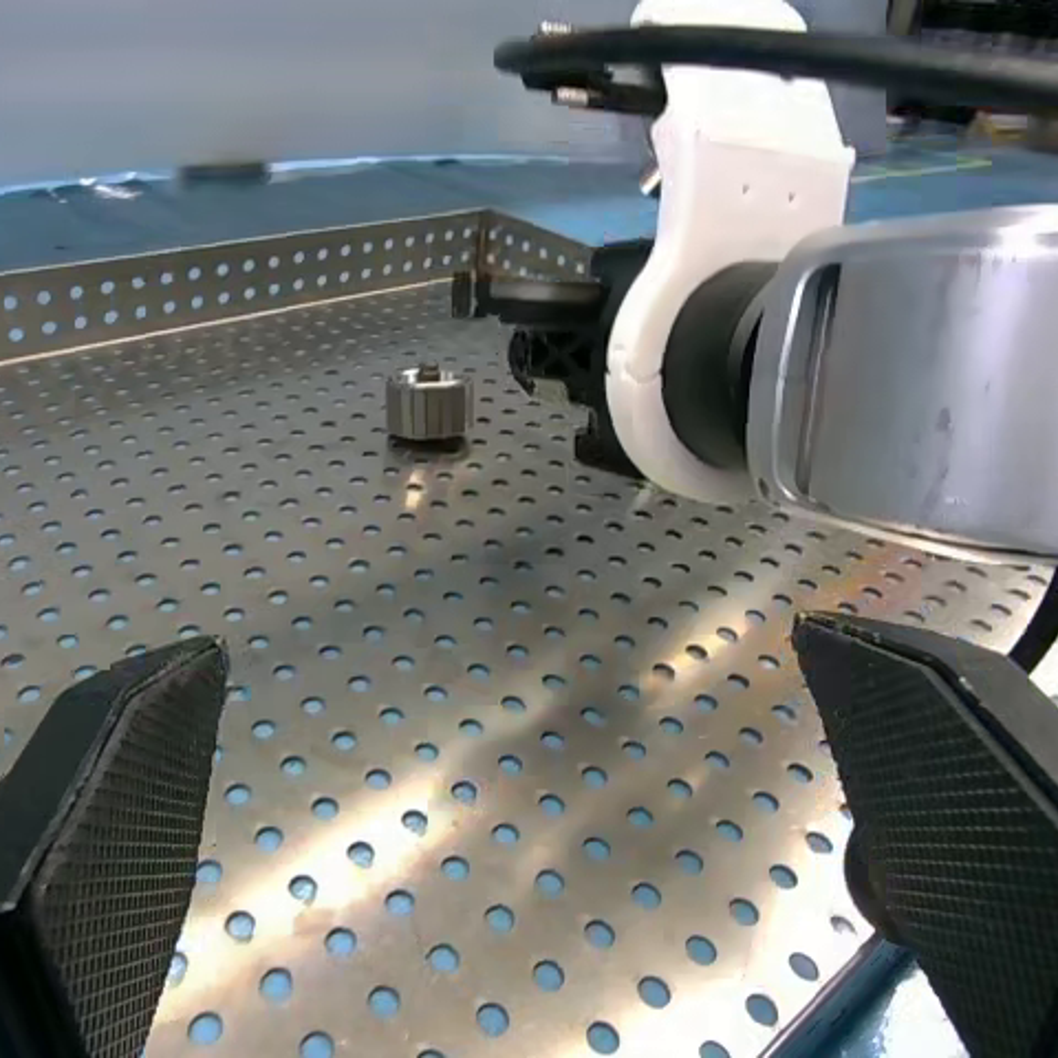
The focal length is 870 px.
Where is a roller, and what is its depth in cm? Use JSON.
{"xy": [428, 402], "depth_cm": 35.1}
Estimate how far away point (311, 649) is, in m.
0.260
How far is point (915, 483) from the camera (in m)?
0.137
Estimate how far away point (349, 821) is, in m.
0.211
